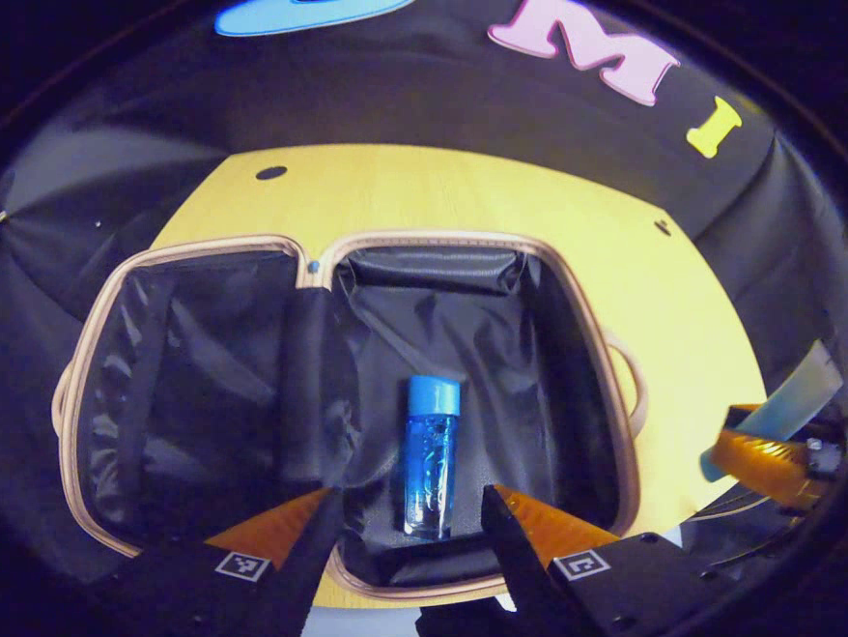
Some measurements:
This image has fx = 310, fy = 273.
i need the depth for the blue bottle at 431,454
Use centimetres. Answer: 21.0 cm
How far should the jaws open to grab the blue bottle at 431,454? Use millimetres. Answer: 39 mm
